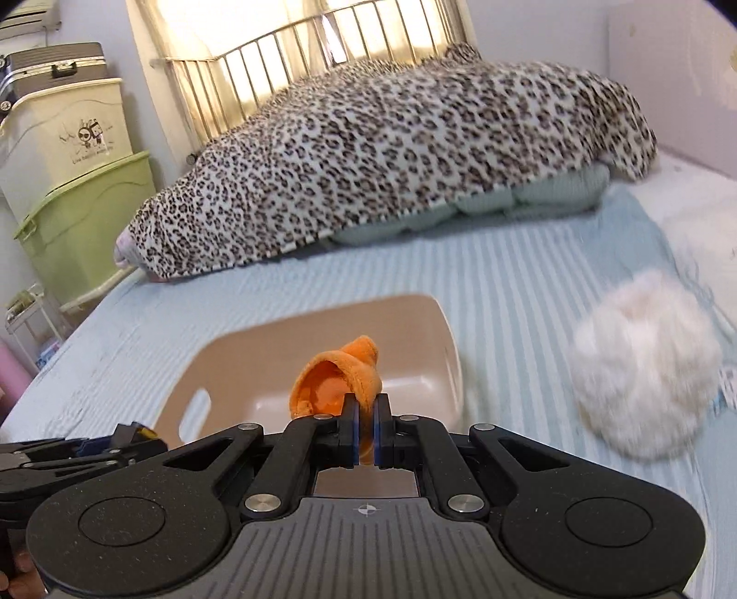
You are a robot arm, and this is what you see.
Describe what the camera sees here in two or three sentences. A black gripper points toward a bed covered with a light blue striped sheet, where a beige container sits with an orange item in front of or inside it. A white fluffy object rests to the right, and an animal-print blanket is heaped toward the back. Storage bins are stacked on the left, and a barred rail stands in front of a bright curtained window.
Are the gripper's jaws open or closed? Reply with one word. Closed
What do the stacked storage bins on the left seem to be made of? Plastic
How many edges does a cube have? Twelve edges
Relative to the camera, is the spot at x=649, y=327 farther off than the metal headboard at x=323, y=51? No.
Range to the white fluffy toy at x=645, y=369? Around 0.216 m.
